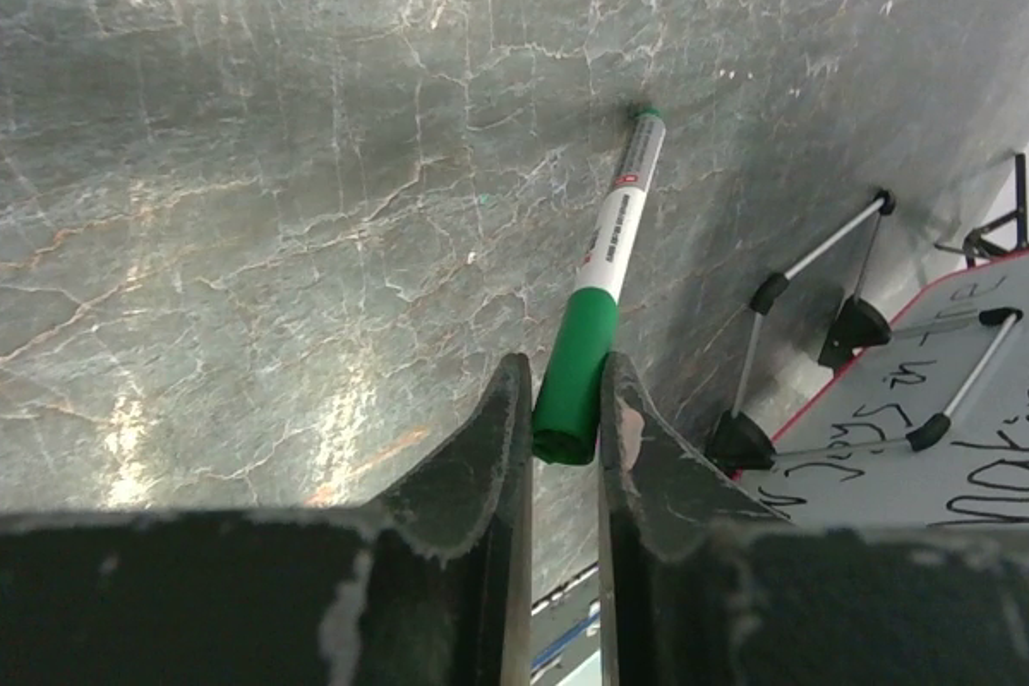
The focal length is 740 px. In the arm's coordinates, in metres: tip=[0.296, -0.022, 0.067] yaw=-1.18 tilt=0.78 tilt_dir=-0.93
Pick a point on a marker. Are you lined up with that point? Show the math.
Marker: pixel (601, 266)
Where the gripper would land, going straight down: (388, 231)
Gap right in the picture ≈ 0.019 m
Gap up in the picture ≈ 0.009 m (measured in the arm's xy plane; from this camera angle, the point appears below the landing spot)
Picture right, in the arm's axes = (cos(yaw), sin(yaw)) = (cos(-1.18), sin(-1.18)) = (0.381, -0.925)
Picture up, in the arm's axes = (-sin(yaw), cos(yaw)) = (0.925, 0.381)
Move = gap right × picture right + gap up × picture up = 0.019 × (0.381, -0.925) + 0.009 × (0.925, 0.381) = (0.016, -0.014) m
New position = tip + move = (0.296, -0.022) + (0.016, -0.014) = (0.312, -0.036) m
Distance to move = √(0.016² + (-0.014)²) = 0.021 m
Lined up (within 0.02 m)? 0.021 ≥ 0.02, so no
